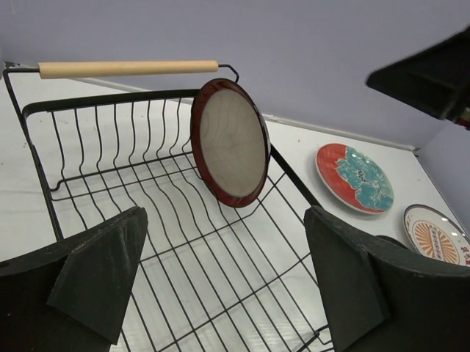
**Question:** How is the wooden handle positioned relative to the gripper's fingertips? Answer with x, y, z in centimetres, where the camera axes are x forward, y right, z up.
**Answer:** (17.1, -20.6, 14.1)

